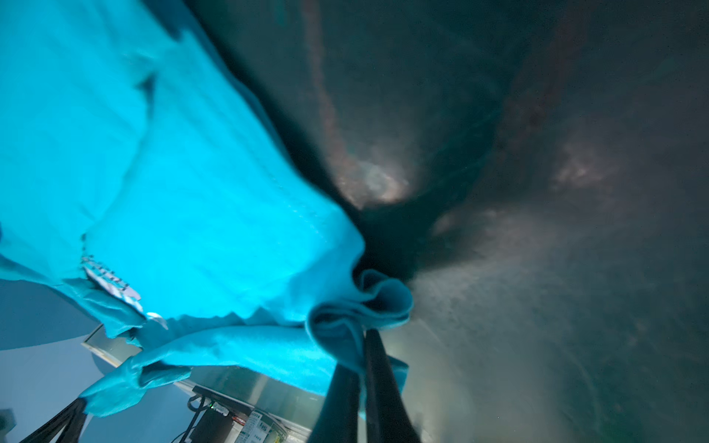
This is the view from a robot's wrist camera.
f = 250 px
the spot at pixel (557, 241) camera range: 0.065 m
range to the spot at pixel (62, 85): 0.076 m
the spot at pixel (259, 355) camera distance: 0.146 m
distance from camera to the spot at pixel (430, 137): 0.062 m
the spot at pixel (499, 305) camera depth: 0.085 m
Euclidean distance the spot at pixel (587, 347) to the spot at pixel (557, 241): 0.045 m
